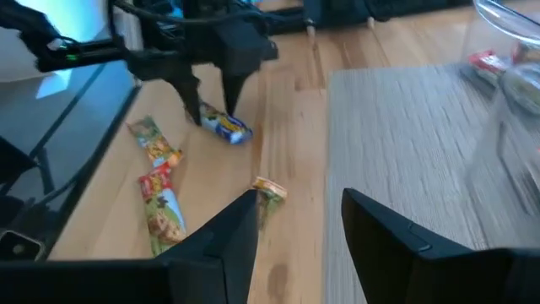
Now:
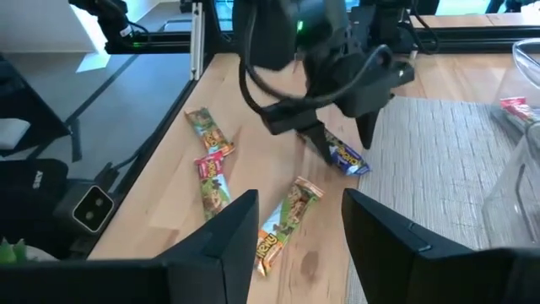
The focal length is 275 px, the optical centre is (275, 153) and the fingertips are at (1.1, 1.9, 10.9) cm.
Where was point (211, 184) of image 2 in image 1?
[156, 203]
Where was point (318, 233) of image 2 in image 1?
[284, 241]
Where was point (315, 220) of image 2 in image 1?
[279, 226]
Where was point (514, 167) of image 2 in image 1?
[493, 127]
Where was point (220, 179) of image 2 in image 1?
[167, 195]
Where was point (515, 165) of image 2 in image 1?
[494, 124]
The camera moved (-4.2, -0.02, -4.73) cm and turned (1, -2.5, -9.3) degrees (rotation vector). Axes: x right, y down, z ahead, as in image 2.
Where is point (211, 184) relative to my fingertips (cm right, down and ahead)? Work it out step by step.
Match in image 1: (156, 203)
Lens distortion: small
Without the rotation = (156, 203) rotated by (-1, 2.5, 9.3) degrees = (163, 188)
Disparity in x = 163 - 211 = -48 px
Pixels from centre = 163 - 275 = -112 px
Depth = (focal length * move right - pixels from centre * move ahead) / disparity = (275 * (-4.2) - (-112) * (-4.73)) / (-48) = (-1155 - 529.76) / (-48) = -1684.76 / (-48) = 35.1 cm
Right of the camera = (x - centre x) * depth / focal length = (211 - 275) * 35.1 / 275 = -8.2 cm
Down from the camera = (y - centre y) * depth / focal length = (184 - 153) * 35.1 / 275 = 4.0 cm
Offset = (right, down, depth) - fingertips = (-8.2, 4.0, 35.1) - (1.1, 1.9, 10.9) = (-9.3, 2.1, 24.2) cm
Between the fingers? no
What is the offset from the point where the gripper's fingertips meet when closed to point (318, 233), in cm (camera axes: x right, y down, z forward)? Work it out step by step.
Match in image 1: (284, 241)
Lens distortion: small
Without the rotation = (284, 241) rotated by (-1, 2.5, 9.3) degrees = (281, 248)
Disparity in x = 281 - 318 = -37 px
Pixels from centre = 281 - 275 = 6 px
Depth = (focal length * move right - pixels from centre * move ahead) / disparity = (275 * (-4.2) - 6 * (-4.73)) / (-37) = (-1155 - (-28.38)) / (-37) = -1126.62 / (-37) = 30.4 cm
Right of the camera = (x - centre x) * depth / focal length = (318 - 275) * 30.4 / 275 = 4.8 cm
Down from the camera = (y - centre y) * depth / focal length = (233 - 153) * 30.4 / 275 = 8.8 cm
Offset = (right, down, depth) - fingertips = (4.8, 8.8, 30.4) - (1.1, 1.9, 10.9) = (3.7, 6.9, 19.5) cm
Between the fingers? no
